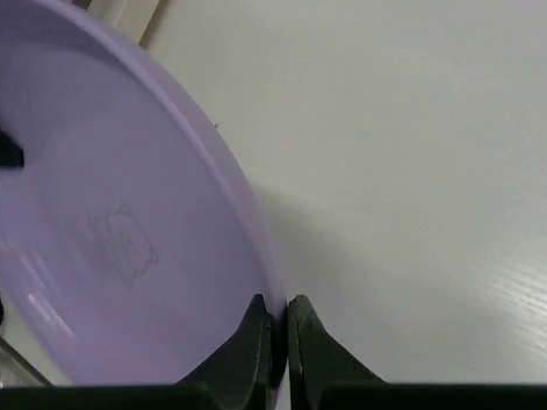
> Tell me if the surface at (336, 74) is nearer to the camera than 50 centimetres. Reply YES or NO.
YES
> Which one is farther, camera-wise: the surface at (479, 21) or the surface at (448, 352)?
The surface at (479, 21) is the farther one.
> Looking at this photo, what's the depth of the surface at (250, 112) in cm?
I'd say 39.1 centimetres.
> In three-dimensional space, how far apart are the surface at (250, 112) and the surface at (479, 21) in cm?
Best guess: 18.4 centimetres.
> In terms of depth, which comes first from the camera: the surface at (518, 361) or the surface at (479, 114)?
The closer one is the surface at (518, 361).
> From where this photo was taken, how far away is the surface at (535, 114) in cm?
29.1 centimetres.
